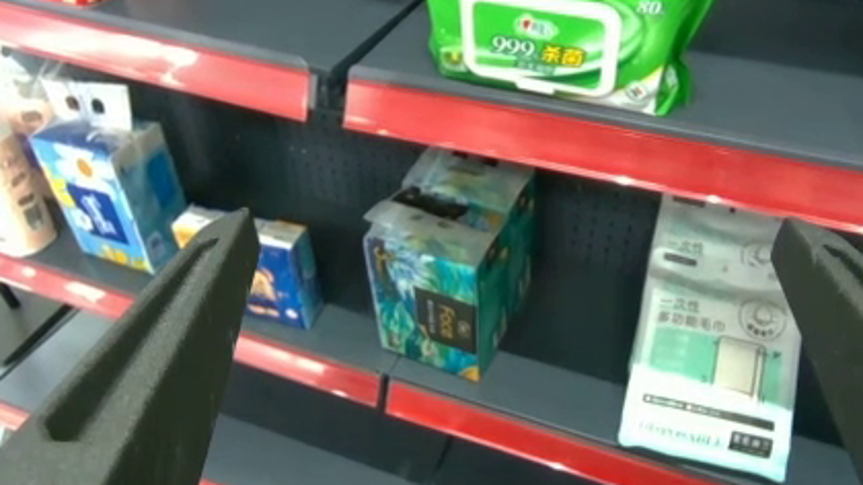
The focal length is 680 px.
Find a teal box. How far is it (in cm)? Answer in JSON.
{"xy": [107, 167], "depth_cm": 78.6}
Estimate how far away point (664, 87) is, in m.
0.482
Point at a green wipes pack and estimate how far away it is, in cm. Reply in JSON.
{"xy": [564, 17], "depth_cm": 45.3}
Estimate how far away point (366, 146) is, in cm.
87.8
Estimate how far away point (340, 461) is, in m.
1.080
